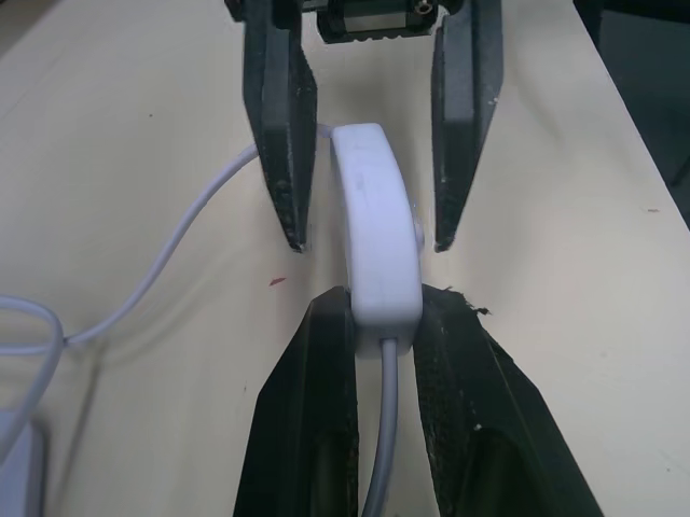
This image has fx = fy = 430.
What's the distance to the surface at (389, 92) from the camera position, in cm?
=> 24.1 centimeters
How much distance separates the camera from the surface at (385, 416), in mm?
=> 83 millimeters
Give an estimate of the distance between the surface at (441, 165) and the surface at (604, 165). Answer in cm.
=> 12.6 centimeters
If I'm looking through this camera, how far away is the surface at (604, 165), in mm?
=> 189 millimeters
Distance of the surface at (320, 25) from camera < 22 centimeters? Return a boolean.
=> true
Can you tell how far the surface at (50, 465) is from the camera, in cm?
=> 14.8 centimeters
